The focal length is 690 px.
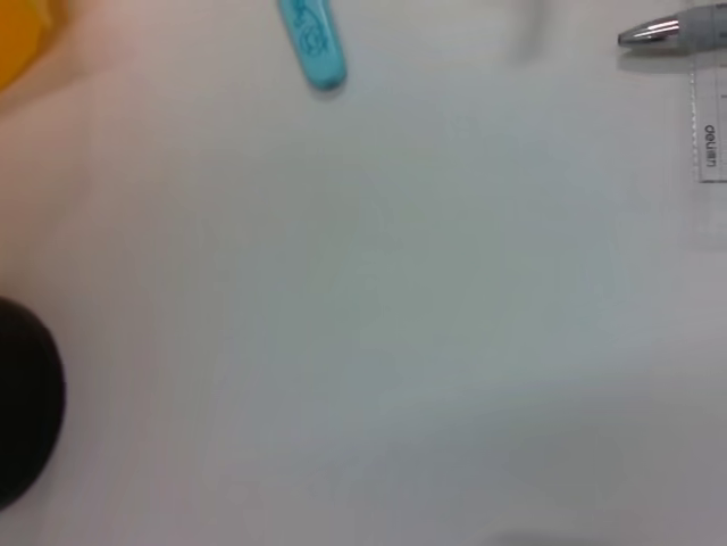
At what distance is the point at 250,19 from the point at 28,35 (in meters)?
0.079

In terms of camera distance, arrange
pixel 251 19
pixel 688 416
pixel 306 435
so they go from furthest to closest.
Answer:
pixel 251 19 → pixel 306 435 → pixel 688 416

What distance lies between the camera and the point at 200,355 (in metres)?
0.234

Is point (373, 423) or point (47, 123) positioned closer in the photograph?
point (373, 423)

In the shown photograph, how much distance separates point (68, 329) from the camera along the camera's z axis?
0.814ft

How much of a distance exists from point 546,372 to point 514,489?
3.5 centimetres

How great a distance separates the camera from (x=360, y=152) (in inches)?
9.24

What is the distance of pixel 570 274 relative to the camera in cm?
21.0

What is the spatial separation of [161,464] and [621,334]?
151mm

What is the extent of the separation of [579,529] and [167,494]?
0.420ft

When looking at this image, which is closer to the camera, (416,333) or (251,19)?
(416,333)

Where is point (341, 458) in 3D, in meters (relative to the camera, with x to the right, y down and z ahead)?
(-0.005, 0.057, 0.216)

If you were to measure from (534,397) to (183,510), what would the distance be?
11.7 cm

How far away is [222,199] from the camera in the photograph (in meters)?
0.244

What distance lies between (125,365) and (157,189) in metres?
0.064

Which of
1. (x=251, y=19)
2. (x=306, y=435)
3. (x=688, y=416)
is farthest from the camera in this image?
(x=251, y=19)

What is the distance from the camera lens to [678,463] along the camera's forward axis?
0.193 meters

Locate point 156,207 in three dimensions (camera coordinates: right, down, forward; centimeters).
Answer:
(-7.2, -2.4, 24.9)

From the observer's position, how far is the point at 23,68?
10.81 inches

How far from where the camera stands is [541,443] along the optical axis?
203 millimetres

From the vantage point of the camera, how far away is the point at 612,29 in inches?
8.76

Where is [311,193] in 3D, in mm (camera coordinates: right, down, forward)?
(-15, -28, 236)

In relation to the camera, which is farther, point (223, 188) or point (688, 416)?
point (223, 188)
